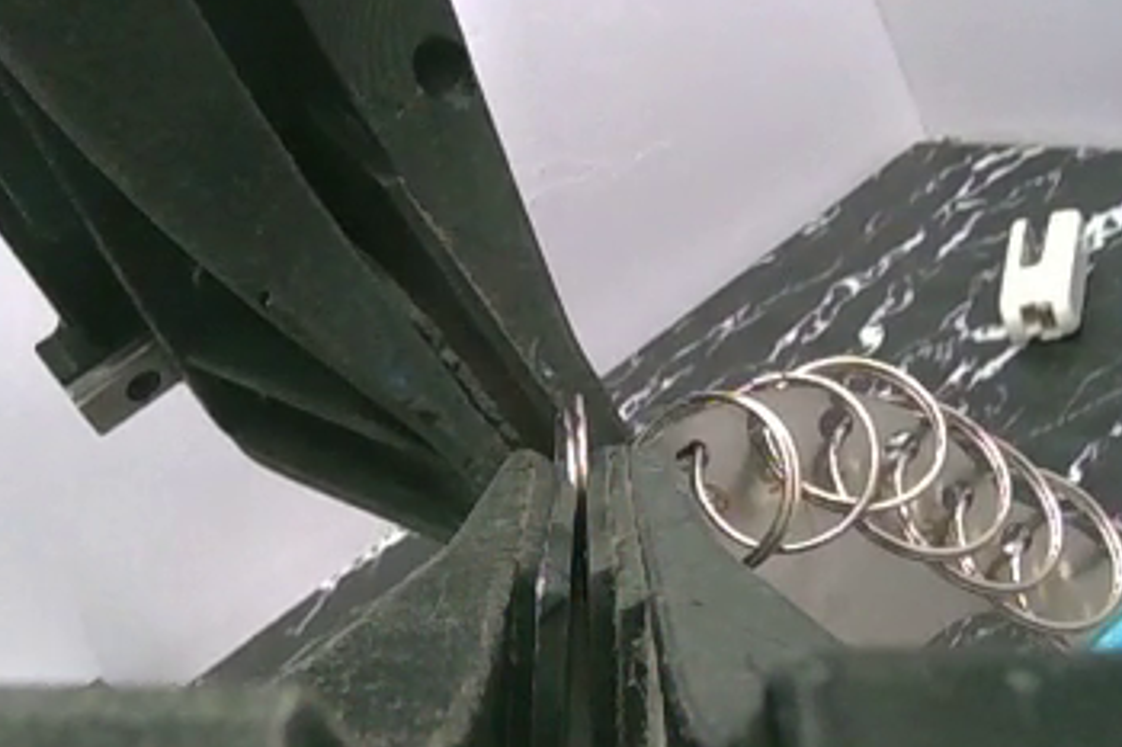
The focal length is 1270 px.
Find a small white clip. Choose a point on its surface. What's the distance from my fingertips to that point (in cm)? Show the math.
Where the fingertips would meet: at (545, 455), depth ~ 14.9 cm
Small white clip: at (1043, 277), depth ~ 68.6 cm
Ahead = object depth - fingertip depth = 68.6 - 14.9 = 53.7 cm
Right of the fingertips ~ 24.1 cm
Down from the fingertips ~ -3.6 cm
Distance = sqrt(ahead**2 + right**2 + down**2) = sqrt(53.7**2 + 24.1**2 + (-3.6)**2) = 59.0 cm
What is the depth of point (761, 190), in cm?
96.6
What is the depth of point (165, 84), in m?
0.144
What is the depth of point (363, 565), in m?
0.831
